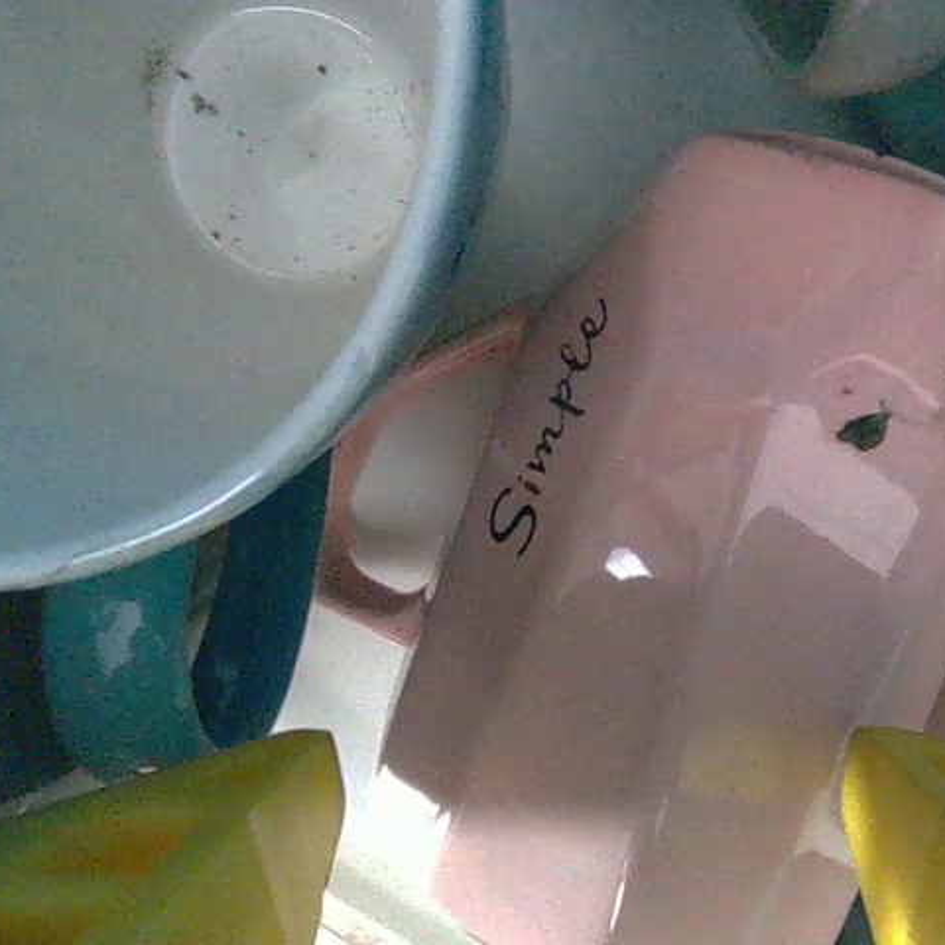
Q: wrist camera vertical offset from the gripper axis to the pink mug located at column 735, row 512
A rough figure will do.
A: up by 0.03 meters
Q: The gripper must shift which way to line up with the pink mug located at column 735, row 512, left or right?
A: right
Q: distance camera the pink mug located at column 735, row 512
A rough figure will do.
A: approx. 0.09 meters
